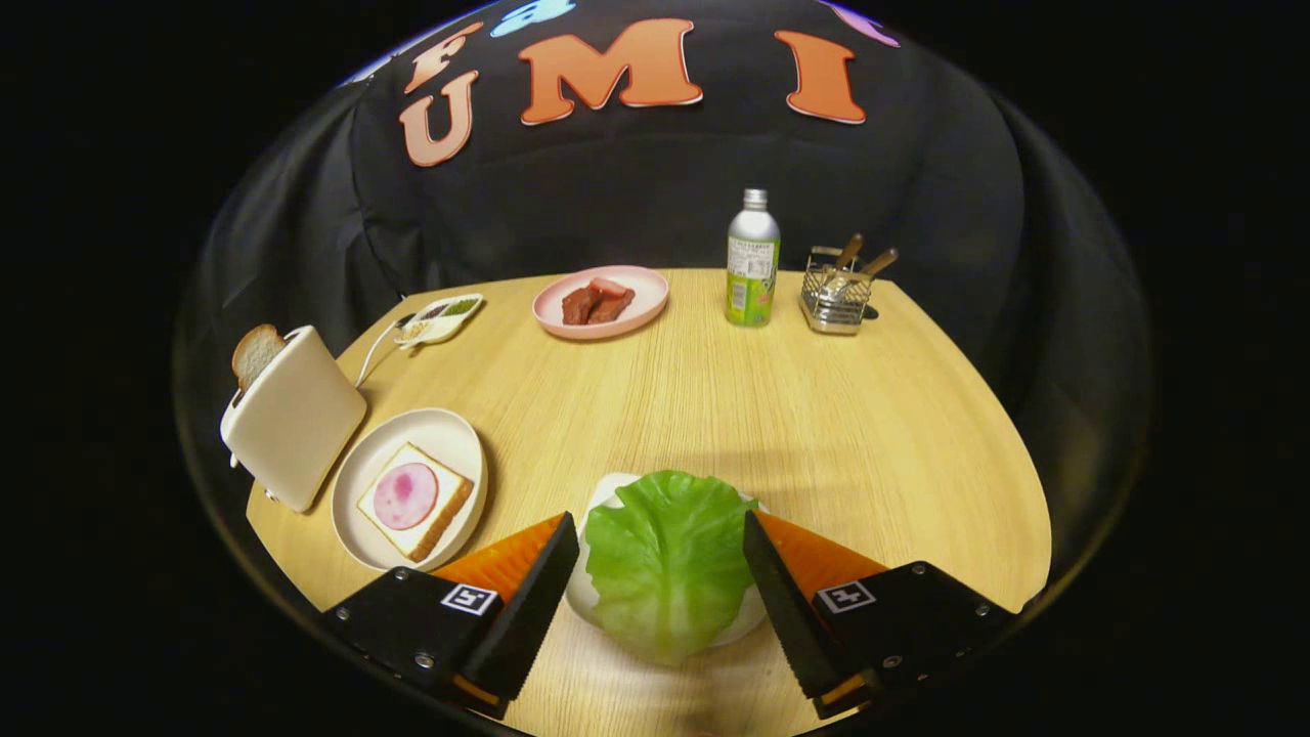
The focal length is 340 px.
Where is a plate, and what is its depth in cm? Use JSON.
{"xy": [643, 279], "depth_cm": 53.1}
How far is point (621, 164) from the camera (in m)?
0.516
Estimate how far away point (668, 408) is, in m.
0.323
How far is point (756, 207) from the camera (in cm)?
31.6
